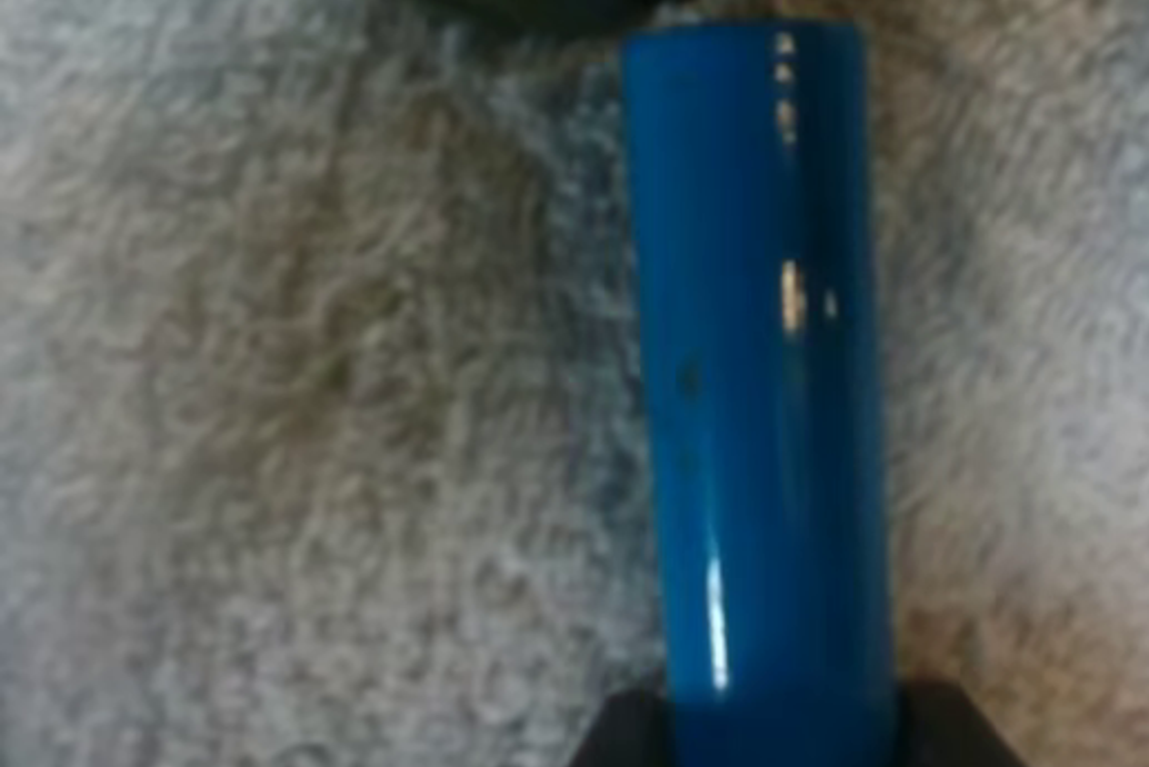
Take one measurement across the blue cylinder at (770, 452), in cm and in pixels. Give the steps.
Actual span ≈ 1.4 cm
Endpoints: (651, 459), (882, 447)
Span in pixels = sqrt((882 - 651)^2 + (459 - 447)^2) = 231 px
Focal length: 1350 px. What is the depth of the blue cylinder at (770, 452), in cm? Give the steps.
Depth = focal length * actual span / span in pixels = 1350 * 1.4 / 231 = 8.2 cm
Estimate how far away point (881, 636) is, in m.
0.082
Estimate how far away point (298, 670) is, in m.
0.107
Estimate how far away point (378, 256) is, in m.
0.100
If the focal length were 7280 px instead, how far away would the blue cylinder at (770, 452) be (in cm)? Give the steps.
Depth = focal length * actual span / span in pixels = 7280 * 1.4 / 231 = 44.1 cm
